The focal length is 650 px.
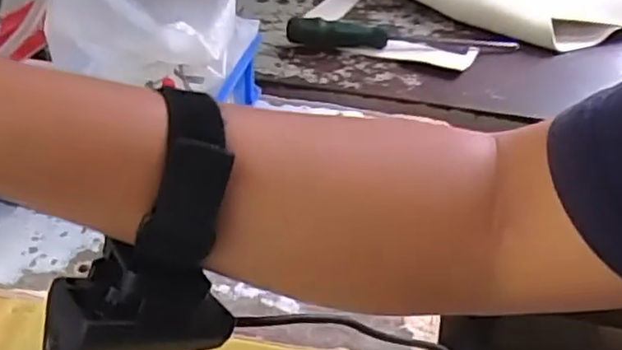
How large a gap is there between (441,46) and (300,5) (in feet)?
0.61

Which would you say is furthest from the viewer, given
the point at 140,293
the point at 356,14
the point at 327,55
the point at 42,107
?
the point at 356,14

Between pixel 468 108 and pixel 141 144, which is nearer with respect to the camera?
pixel 141 144

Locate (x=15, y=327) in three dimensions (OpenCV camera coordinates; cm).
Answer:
(-17.4, 9.0, 38.1)

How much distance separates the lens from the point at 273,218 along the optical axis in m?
0.24

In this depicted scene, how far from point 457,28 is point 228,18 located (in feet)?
1.22

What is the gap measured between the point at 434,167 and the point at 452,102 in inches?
15.50

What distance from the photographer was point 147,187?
226mm

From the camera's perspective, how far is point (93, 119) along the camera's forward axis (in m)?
0.22

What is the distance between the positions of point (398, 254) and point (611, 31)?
0.62m

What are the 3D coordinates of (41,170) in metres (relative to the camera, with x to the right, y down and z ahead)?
(-0.090, -0.001, 0.215)

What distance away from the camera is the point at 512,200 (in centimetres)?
26.9

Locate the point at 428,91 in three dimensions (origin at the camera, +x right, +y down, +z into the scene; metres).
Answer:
(0.119, -0.084, 0.664)

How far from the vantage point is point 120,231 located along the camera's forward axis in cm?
24.0

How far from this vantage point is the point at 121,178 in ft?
0.73

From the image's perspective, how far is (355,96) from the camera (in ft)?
2.15

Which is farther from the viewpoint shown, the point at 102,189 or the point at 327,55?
the point at 327,55

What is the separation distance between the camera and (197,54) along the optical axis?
0.45 m

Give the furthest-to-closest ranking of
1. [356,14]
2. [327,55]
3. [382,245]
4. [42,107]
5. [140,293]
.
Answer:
[356,14], [327,55], [382,245], [140,293], [42,107]

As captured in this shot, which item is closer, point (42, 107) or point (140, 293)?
point (42, 107)

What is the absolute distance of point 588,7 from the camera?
95.5 centimetres

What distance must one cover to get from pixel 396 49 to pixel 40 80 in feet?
1.78

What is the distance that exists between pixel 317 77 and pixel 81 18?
0.29 metres
